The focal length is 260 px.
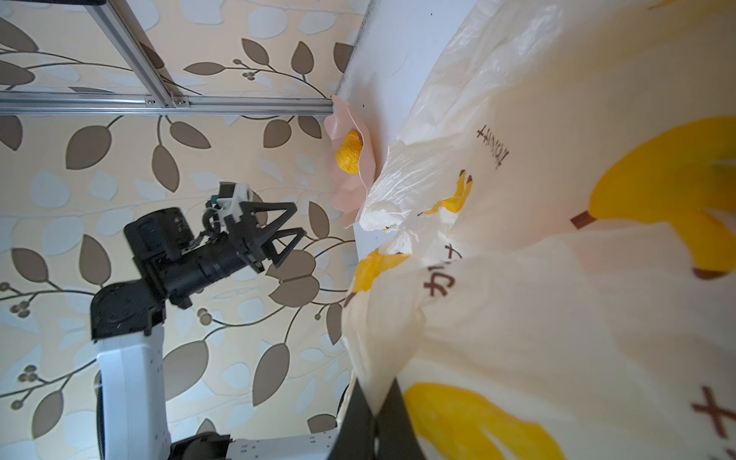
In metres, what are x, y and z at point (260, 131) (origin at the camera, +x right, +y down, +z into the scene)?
(-0.345, -0.274, 0.801)

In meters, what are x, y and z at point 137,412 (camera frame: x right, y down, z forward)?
(-0.313, 0.232, 0.345)

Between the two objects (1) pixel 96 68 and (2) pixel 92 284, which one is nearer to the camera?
(1) pixel 96 68

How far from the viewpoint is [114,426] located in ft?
1.091

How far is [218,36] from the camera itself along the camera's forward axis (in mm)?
531

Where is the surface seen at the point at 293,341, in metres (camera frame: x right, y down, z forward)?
(-0.231, 0.319, 0.763)

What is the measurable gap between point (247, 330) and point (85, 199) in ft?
1.621

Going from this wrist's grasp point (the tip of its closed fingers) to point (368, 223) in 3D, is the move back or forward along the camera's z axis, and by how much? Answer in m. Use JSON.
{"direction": "forward", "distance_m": 0.235}

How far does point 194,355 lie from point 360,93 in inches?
29.31

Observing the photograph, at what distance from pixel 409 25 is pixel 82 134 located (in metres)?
0.823

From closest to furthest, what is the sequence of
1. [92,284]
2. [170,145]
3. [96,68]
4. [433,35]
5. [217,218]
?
[433,35] → [217,218] → [96,68] → [92,284] → [170,145]

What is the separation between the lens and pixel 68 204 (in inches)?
24.26

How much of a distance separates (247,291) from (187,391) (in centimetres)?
26.1

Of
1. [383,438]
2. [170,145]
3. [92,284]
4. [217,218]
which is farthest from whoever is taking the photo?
[170,145]

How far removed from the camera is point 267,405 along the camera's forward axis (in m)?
0.720

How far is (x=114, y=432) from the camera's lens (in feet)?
1.088

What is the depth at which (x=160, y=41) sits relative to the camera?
0.514m

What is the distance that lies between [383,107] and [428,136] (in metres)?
0.275

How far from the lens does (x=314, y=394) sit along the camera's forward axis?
2.517 ft

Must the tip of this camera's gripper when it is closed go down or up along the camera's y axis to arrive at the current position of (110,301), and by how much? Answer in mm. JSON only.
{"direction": "down", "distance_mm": 44}

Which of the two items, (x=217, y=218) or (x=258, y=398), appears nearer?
(x=217, y=218)

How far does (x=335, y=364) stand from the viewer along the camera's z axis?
2.621ft

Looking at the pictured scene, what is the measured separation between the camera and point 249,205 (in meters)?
0.415

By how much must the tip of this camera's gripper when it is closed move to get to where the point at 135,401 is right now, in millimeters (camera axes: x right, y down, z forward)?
(-316, 168, 249)

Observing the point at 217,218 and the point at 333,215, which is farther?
the point at 333,215

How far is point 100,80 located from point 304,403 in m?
0.914

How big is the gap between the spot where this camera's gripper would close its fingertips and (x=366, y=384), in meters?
0.015
